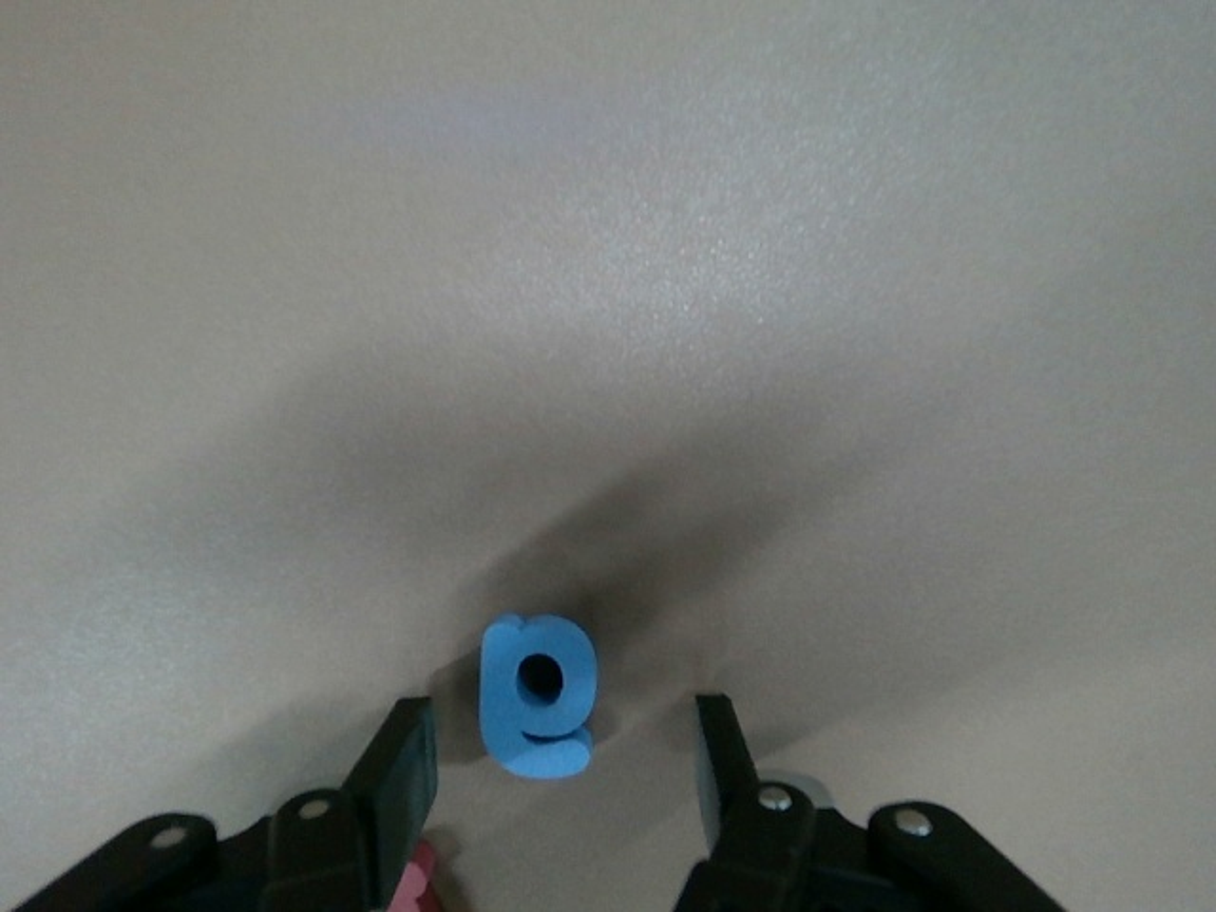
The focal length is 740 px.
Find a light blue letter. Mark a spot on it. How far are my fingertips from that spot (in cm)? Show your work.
Where the fingertips would meet: pixel (563, 726), depth: about 16.4 cm
Light blue letter: pixel (538, 694), depth: about 15.4 cm
Forward = object depth - fingertip depth = 15.4 - 16.4 = -1.0 cm
Right of the fingertips: about -0.5 cm
Down from the fingertips: about -1.0 cm
Total distance = sqrt(forward^2 + right^2 + down^2) = sqrt((-1.0)^2 + (-0.5)^2 + (-1.0)^2) = 1.5 cm
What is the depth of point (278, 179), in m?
0.141
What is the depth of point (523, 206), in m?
0.142
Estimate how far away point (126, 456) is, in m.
0.149
